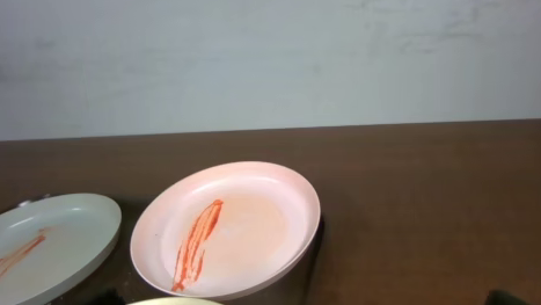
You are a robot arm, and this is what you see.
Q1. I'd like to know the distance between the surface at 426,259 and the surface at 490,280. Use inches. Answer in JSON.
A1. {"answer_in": 2.1}

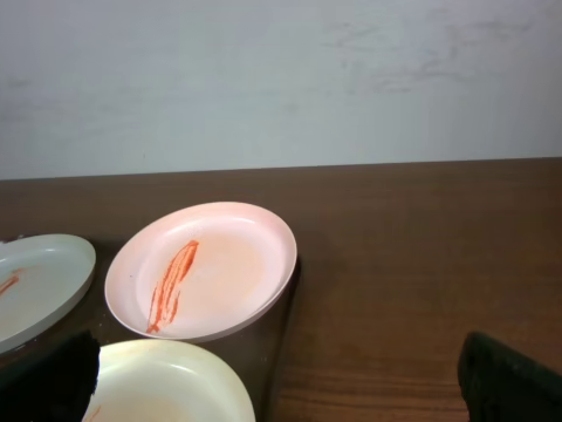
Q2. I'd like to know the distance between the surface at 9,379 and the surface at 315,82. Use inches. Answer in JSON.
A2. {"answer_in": 21.5}

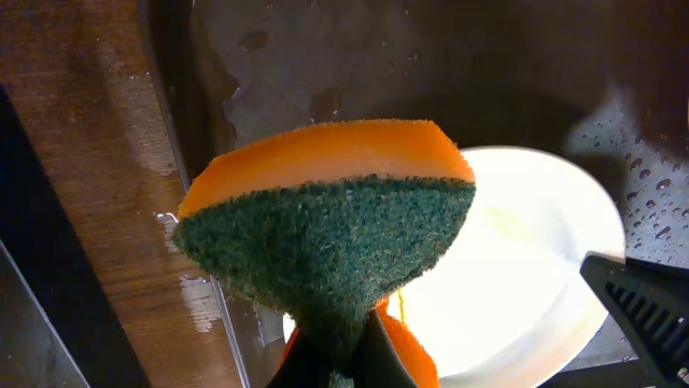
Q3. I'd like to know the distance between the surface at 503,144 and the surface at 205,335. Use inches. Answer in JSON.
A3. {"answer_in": 7.8}

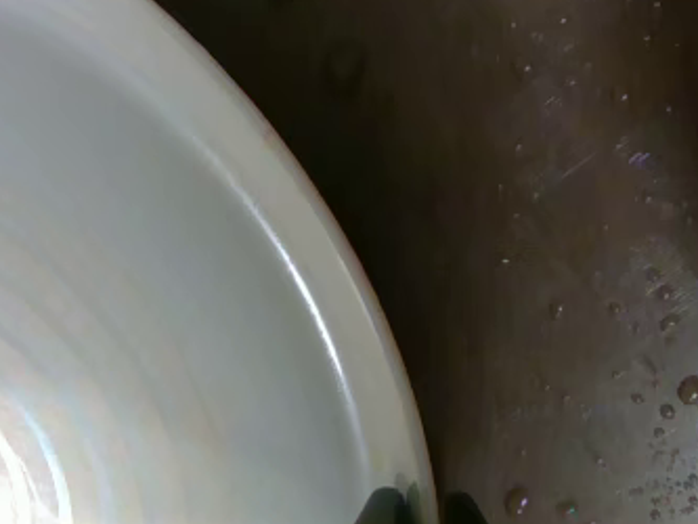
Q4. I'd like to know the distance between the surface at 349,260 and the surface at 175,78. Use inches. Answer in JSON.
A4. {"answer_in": 1.4}

